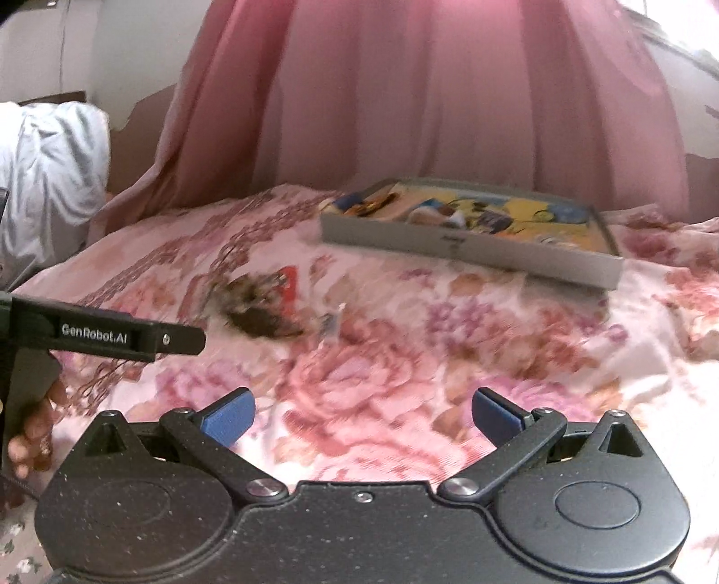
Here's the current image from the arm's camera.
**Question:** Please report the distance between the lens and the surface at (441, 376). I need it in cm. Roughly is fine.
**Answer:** 28

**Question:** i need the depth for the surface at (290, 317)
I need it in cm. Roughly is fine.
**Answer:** 32

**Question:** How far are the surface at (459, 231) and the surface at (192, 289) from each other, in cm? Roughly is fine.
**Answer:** 31

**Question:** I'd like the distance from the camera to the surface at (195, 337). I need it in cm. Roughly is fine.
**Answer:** 19

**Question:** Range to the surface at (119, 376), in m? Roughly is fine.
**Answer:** 0.24

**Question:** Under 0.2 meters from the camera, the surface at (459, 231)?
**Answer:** Nope.

